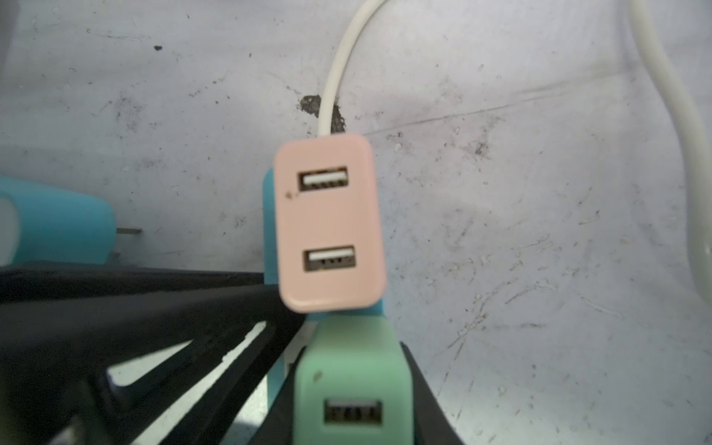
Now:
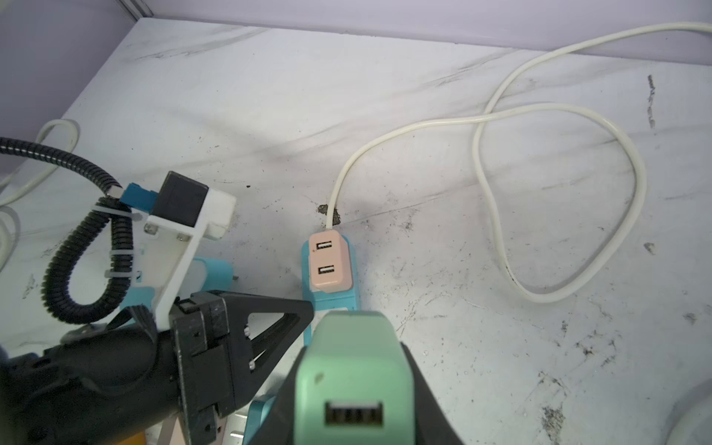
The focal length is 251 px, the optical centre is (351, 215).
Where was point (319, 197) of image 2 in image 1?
[303, 79]
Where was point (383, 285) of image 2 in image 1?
[426, 261]
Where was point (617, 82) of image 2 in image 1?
out of view
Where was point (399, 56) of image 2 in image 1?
out of view
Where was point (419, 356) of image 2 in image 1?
[487, 392]
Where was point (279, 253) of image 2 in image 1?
[222, 188]
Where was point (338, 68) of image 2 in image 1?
out of view
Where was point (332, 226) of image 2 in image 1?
[329, 140]
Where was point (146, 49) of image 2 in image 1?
out of view
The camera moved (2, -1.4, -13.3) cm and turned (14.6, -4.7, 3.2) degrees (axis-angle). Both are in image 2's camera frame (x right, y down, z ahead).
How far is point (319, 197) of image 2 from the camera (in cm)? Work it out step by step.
Match in image 1: (303, 79)
Lens distortion: small, but non-square pixels can throw off triangulation
Depth by eye ≈ 29.7 cm
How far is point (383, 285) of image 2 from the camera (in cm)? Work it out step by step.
Match in image 1: (426, 261)
Lens distortion: small
Corrected for the turn = (426, 261) rotated by (-14.6, 4.7, -3.2) degrees = (461, 329)
Disparity in x = 461 - 383 = 78 px
Pixels from centre = 461 - 351 = 110 px
Depth = (focal length · move right - pixels from centre · move ahead) / disparity = (251 · 2 - 110 · (-13.3)) / 78 = (502 - (-1463)) / 78 = 1965 / 78 = 25.2 cm
